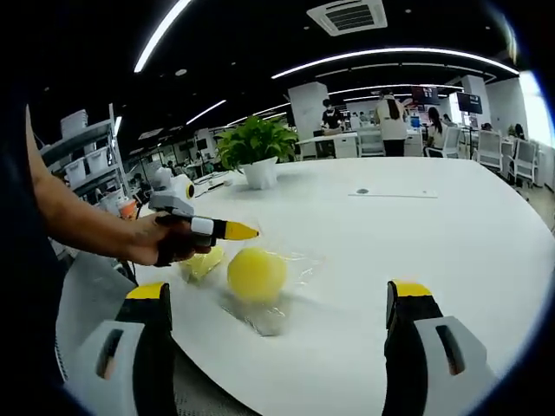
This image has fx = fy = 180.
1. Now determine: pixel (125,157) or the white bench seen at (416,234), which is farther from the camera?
Pixel (125,157).
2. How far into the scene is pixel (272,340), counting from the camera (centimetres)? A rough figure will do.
Around 19cm.
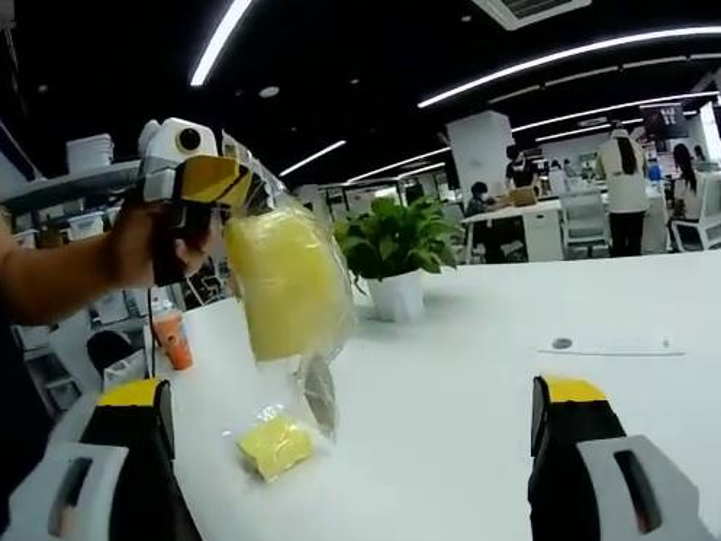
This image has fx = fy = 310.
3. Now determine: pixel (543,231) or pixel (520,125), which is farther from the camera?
Pixel (520,125).
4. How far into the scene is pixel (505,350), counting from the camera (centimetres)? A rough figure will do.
Around 52cm.
